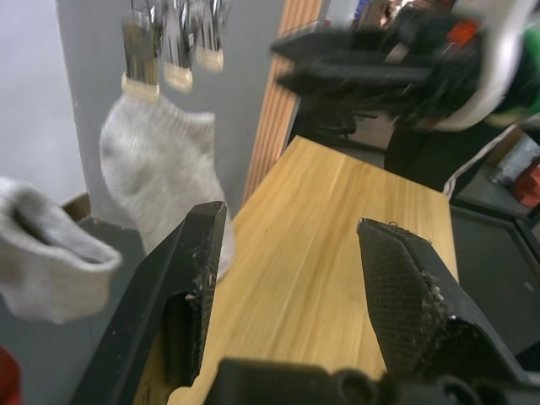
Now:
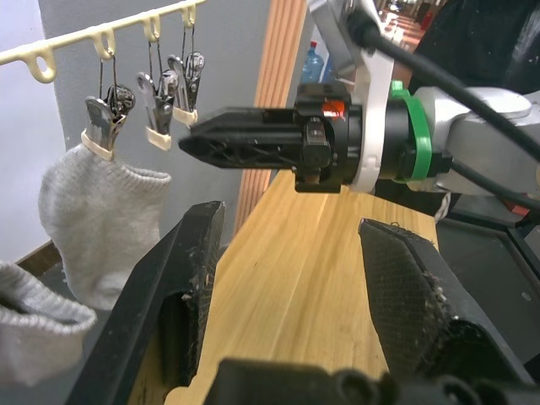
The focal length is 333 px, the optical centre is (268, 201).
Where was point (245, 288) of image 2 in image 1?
[256, 252]
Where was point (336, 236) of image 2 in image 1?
[348, 208]
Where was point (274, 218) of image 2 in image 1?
[286, 187]
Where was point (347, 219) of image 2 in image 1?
[359, 192]
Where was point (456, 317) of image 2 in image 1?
on the gripper
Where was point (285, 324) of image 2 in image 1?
[296, 288]
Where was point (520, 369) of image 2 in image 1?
on the gripper
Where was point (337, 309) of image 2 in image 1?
[348, 277]
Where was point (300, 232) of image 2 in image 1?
[313, 202]
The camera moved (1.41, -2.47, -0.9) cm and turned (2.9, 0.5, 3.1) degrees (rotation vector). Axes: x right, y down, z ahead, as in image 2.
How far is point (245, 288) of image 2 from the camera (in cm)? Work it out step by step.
Same point in image 1: (256, 252)
Lens distortion: small
Corrected for the turn = (256, 252) rotated by (-2.9, -0.5, -3.1) degrees = (256, 270)
Shift in y = 270 - 288 = -18 px
Pixels from centre = 270 - 201 = 69 px
Depth = (focal length * move down - pixels from centre * move ahead) / shift = (333 * (-2.47) - 69 * (-0.9)) / (-18) = (-822.51 - (-62.1)) / (-18) = -760.41 / (-18) = 42.2 cm
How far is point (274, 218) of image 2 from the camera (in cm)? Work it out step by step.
Same point in image 1: (286, 187)
Lens distortion: small
Corrected for the turn = (286, 187) rotated by (-2.9, -0.5, -3.1) degrees = (283, 203)
Shift in y = 203 - 218 = -15 px
Pixels from centre = 203 - 201 = 2 px
Depth = (focal length * move down - pixels from centre * move ahead) / shift = (333 * (-2.47) - 2 * (-0.9)) / (-15) = (-822.51 - (-1.8)) / (-15) = -820.71 / (-15) = 54.7 cm
